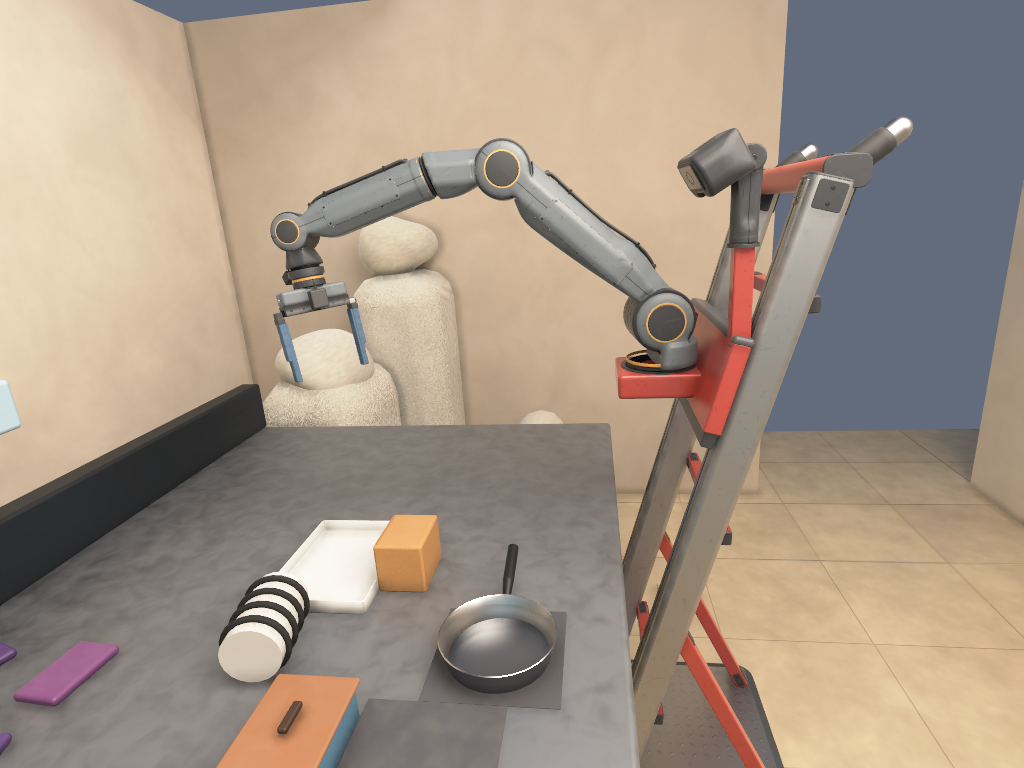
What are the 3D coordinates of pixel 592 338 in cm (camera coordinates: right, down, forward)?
(40.5, -22.9, 293.6)

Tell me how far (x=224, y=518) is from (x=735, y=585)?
1906 millimetres

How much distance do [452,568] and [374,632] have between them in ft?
0.737

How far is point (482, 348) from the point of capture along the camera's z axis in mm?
3025

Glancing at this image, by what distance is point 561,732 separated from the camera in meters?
0.834

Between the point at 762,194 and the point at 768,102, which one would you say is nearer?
the point at 762,194

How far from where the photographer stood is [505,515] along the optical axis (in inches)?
56.75

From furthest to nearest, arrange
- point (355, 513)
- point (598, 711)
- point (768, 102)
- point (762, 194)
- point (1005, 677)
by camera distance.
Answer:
point (768, 102) → point (1005, 677) → point (355, 513) → point (762, 194) → point (598, 711)

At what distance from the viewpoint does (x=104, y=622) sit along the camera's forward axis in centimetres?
113.7

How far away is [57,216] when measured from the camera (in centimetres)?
208.6

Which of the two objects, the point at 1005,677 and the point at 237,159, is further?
the point at 237,159

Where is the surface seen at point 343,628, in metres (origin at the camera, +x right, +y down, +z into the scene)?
(-0.311, 0.452, 1.077)

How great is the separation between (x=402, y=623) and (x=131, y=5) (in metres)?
2.818

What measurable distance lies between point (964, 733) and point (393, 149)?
119.58 inches

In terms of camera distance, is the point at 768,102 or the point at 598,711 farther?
the point at 768,102

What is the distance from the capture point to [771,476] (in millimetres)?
3245

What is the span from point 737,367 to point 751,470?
2.272 metres

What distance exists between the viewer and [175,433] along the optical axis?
171.6cm

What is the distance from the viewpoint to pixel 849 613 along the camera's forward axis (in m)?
2.155

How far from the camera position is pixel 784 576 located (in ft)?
7.832

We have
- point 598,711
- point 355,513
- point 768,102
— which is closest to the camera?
point 598,711

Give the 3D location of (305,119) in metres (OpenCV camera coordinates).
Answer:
(-0.995, -1.275, 2.809)

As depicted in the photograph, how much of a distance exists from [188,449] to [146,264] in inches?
46.18
